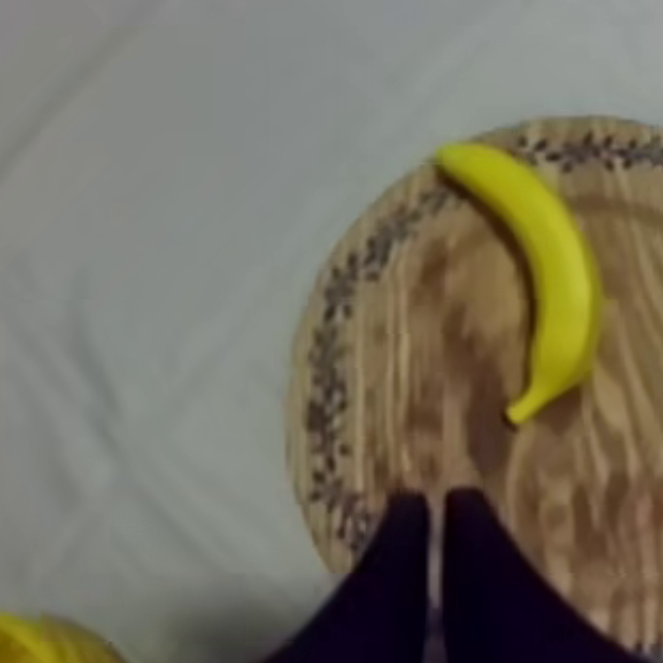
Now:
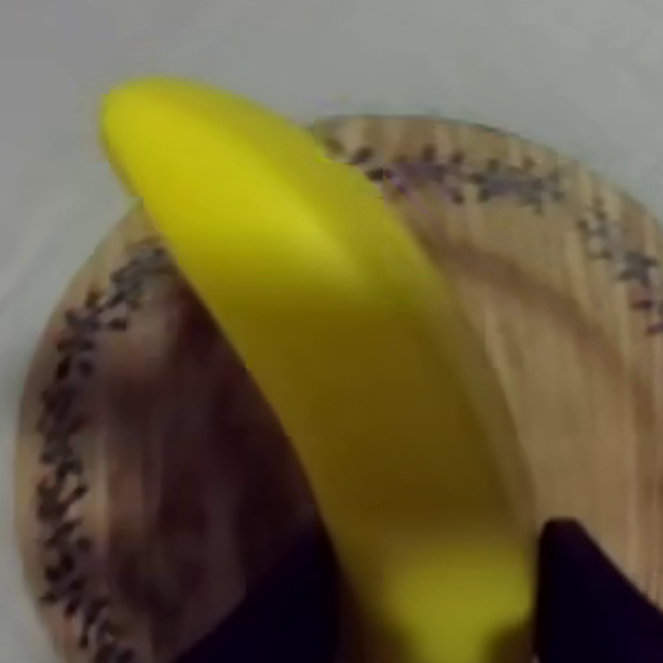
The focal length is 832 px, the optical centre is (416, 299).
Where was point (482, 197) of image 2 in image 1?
[626, 165]
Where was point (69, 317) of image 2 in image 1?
[334, 273]
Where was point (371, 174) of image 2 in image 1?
[547, 157]
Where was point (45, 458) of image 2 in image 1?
[316, 381]
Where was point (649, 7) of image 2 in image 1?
out of view
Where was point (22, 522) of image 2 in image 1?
[294, 439]
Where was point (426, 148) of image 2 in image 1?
[586, 136]
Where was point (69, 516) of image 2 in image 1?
[333, 426]
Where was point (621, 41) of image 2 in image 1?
out of view
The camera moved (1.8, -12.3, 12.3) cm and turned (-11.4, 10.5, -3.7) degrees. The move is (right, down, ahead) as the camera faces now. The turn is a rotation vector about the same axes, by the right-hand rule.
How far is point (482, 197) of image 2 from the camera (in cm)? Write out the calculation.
Same point in image 1: (626, 165)
Lens distortion: too large to triangulate
Depth: about 34.0 cm
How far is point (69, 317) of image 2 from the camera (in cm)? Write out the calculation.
Same point in image 1: (334, 273)
Lens distortion: too large to triangulate
Depth: about 33.5 cm
